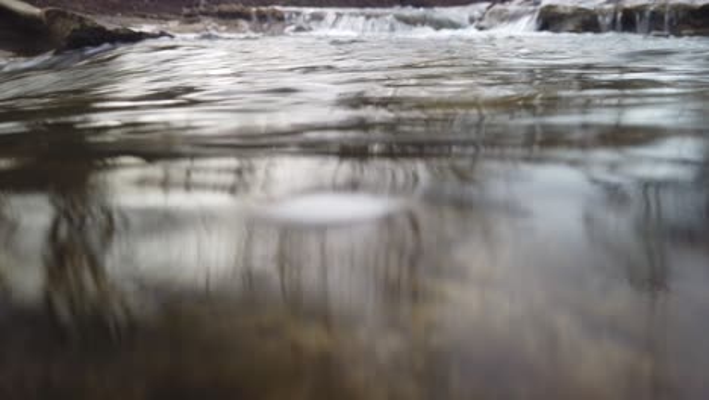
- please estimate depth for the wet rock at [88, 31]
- 11.0 ft
